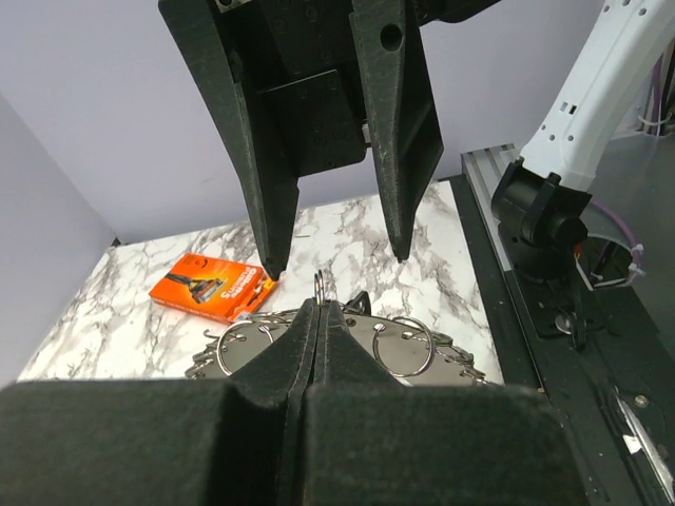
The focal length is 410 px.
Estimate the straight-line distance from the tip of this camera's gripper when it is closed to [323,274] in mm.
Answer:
480

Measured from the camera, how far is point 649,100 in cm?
64.0

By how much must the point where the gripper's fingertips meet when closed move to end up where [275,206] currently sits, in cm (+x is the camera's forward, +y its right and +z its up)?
(3.0, -2.2, 4.1)

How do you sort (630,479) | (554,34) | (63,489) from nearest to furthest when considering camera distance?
(63,489) < (630,479) < (554,34)

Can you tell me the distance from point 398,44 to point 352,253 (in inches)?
19.75

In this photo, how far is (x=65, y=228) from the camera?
2.573 feet

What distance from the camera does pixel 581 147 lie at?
38.5cm

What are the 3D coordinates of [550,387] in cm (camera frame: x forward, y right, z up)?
(41.5, 21.3, -13.1)

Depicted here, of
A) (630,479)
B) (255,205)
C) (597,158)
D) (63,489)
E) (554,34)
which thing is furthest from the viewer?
(554,34)

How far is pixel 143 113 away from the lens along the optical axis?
714 millimetres

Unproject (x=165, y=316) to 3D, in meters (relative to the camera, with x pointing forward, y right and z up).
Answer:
(0.654, -0.279, -0.094)

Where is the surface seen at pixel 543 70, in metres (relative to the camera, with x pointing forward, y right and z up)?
(0.652, 0.324, 0.299)

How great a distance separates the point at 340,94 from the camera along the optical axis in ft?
0.622

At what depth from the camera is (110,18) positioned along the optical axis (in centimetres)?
61.4

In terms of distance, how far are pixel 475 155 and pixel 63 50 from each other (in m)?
0.704

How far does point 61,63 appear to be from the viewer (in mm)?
661

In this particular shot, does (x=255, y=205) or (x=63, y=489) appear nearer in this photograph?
(x=63, y=489)

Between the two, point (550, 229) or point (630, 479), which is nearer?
point (630, 479)

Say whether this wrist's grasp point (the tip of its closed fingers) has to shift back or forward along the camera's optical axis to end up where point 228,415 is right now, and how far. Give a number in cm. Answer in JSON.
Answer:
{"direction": "back", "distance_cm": 11.1}

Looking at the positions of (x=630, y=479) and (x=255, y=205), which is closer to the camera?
(x=255, y=205)

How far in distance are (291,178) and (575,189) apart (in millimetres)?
326

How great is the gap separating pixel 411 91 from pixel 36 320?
2.554 feet

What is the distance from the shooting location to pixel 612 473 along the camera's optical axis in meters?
0.348

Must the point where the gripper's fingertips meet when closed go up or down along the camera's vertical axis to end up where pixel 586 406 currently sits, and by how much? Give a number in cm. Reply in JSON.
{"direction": "down", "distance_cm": 12.4}

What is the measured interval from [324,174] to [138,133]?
343 mm

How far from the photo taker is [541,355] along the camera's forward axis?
0.441 metres
